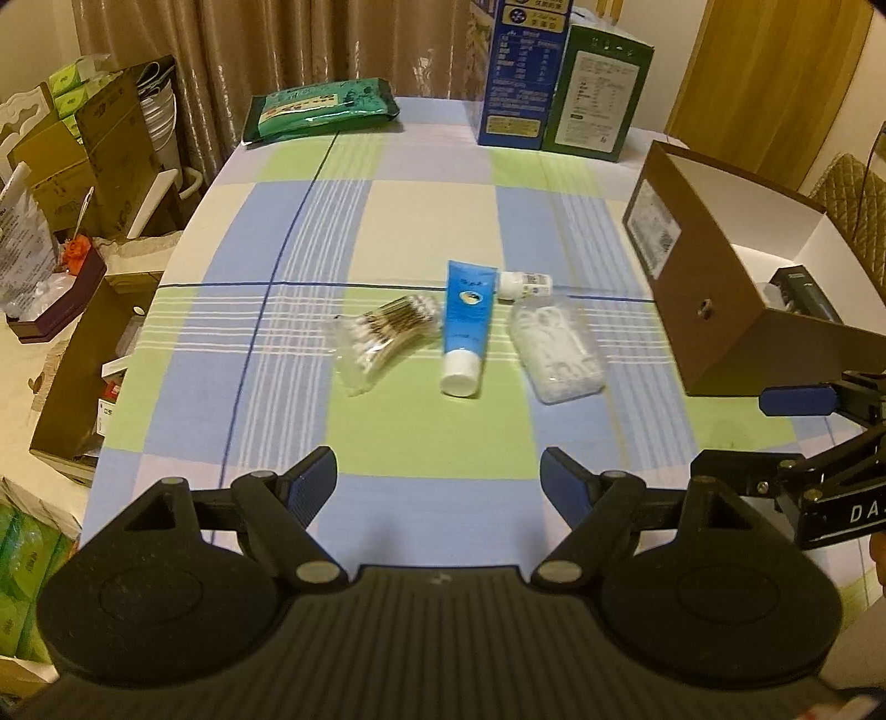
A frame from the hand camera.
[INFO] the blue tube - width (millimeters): 34
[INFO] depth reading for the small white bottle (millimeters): 345
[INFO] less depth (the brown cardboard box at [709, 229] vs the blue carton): brown cardboard box
